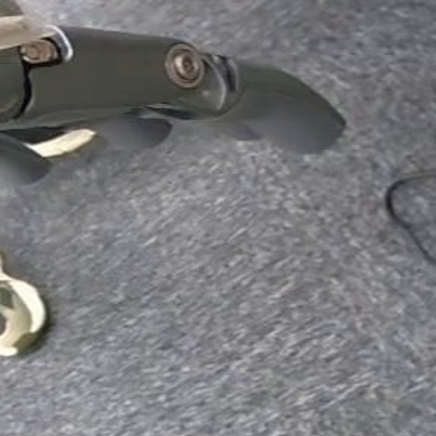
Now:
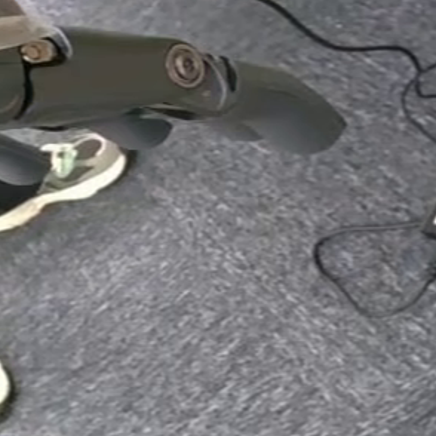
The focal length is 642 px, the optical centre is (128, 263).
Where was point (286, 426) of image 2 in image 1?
[334, 375]
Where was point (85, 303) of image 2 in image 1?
[132, 236]
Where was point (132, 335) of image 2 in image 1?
[179, 272]
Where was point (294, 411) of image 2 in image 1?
[344, 360]
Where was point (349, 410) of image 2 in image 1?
[404, 362]
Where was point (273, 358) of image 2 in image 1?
[328, 304]
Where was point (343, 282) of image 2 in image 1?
[415, 229]
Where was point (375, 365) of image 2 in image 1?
out of view
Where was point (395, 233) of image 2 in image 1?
out of view
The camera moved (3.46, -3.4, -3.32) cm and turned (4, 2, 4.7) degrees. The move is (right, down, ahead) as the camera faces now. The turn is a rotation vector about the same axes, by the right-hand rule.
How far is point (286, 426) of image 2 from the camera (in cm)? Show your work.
In image 1: (334, 375)
Lens distortion: small
Without the rotation = (334, 375) rotated by (-4, -2, -4.7) degrees = (323, 404)
Parallax in x = 323 - 286 = 37 px
Pixels from centre = 323 - 128 = 195 px
Depth = (focal length * move right - pixels from centre * move ahead) / parallax = (642 * 3.46 - 195 * (-3.32)) / 37 = (2221.32 - (-647.4)) / 37 = 2868.72 / 37 = 77.5 cm
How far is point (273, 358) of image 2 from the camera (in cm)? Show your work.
In image 1: (328, 304)
Lens distortion: small
Without the rotation = (328, 304) rotated by (-4, -2, -4.7) degrees = (309, 333)
Parallax in x = 309 - 273 = 36 px
Pixels from centre = 309 - 128 = 181 px
Depth = (focal length * move right - pixels from centre * move ahead) / parallax = (642 * 3.46 - 181 * (-3.32)) / 36 = (2221.32 - (-600.92)) / 36 = 2822.24 / 36 = 78.4 cm
